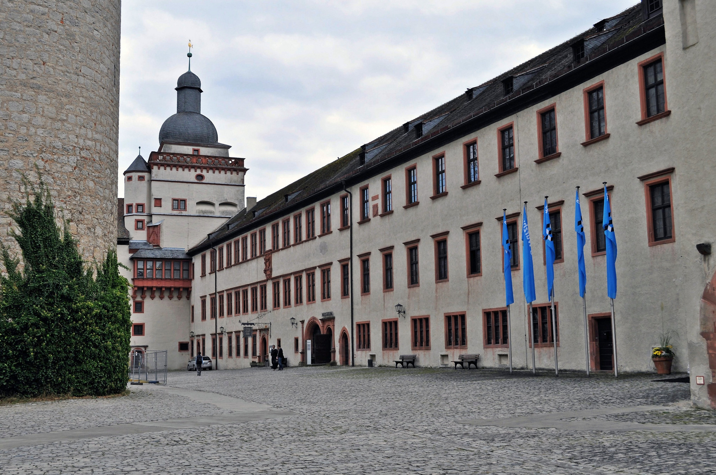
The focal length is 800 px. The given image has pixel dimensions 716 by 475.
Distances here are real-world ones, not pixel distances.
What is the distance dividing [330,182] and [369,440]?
33.0 m

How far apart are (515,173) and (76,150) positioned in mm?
15068

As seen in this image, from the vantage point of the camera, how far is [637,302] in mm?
22891

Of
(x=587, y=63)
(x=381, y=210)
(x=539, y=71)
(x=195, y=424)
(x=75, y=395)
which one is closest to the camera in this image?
(x=195, y=424)

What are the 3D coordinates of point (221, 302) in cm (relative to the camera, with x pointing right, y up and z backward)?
(-1027, -489, -6025)

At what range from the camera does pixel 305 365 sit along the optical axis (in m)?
44.7

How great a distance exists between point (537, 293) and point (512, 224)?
9.55 feet

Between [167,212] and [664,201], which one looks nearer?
[664,201]

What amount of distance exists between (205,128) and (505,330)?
51.2 m

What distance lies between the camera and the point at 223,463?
28.1 ft

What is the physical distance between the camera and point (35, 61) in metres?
19.9

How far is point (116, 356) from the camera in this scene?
2020 cm

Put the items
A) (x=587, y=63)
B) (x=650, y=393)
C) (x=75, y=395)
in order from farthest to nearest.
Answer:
(x=587, y=63), (x=75, y=395), (x=650, y=393)

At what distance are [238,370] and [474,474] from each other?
4137 cm

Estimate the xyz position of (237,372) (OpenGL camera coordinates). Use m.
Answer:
(-6.47, -7.27, -42.94)

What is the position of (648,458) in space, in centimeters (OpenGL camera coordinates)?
(298, -227, -821)

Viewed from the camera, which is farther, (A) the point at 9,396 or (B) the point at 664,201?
(B) the point at 664,201

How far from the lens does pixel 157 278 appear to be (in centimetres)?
6556

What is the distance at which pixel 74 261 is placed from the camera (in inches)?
787

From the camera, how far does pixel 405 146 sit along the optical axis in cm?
3506

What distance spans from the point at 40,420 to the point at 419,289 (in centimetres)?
2169

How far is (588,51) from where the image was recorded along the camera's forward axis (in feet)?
85.5

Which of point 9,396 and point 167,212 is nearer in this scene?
point 9,396
